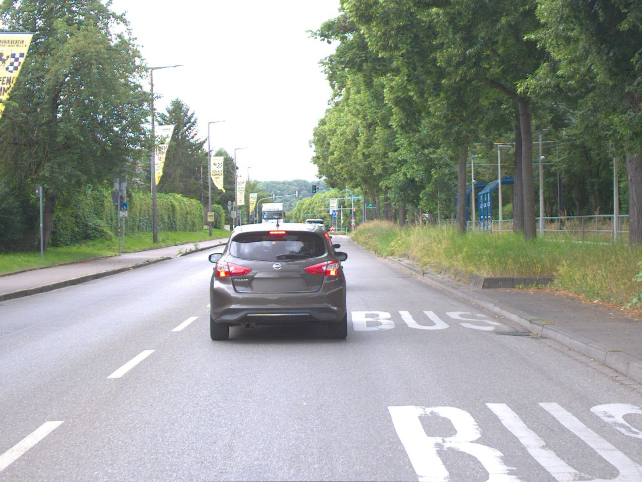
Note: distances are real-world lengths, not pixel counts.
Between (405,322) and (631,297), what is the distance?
4136 millimetres

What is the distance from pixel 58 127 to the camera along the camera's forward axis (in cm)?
5650

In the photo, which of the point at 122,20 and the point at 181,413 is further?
the point at 122,20

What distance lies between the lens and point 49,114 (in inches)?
2338

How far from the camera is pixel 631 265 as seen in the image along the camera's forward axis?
2298cm

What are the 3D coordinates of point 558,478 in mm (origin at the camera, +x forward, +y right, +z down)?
(8250, 1422, 1408)

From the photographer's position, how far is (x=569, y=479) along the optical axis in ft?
26.9

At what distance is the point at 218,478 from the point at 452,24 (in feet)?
76.2

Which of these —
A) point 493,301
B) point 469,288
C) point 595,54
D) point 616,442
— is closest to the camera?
point 616,442

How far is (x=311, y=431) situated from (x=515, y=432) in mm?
1493

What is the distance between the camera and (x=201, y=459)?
8959 mm

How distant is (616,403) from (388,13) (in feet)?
52.9

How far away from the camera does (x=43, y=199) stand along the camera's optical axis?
60735 millimetres

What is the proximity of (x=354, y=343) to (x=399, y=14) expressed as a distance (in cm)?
1056

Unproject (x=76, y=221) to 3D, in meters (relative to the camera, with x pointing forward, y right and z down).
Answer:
(71.23, -12.68, -1.00)

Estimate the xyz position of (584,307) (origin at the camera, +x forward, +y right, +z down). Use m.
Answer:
(22.37, 4.28, 1.06)

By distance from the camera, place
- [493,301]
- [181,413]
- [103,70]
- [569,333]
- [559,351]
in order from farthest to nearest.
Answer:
1. [103,70]
2. [493,301]
3. [569,333]
4. [559,351]
5. [181,413]

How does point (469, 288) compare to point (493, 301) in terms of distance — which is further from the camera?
point (469, 288)

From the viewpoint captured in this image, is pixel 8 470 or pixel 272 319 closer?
pixel 8 470

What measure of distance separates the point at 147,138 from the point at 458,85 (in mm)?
24819

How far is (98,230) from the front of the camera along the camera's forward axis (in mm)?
72766

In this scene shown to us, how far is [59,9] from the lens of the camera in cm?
5657

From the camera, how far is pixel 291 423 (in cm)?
1049
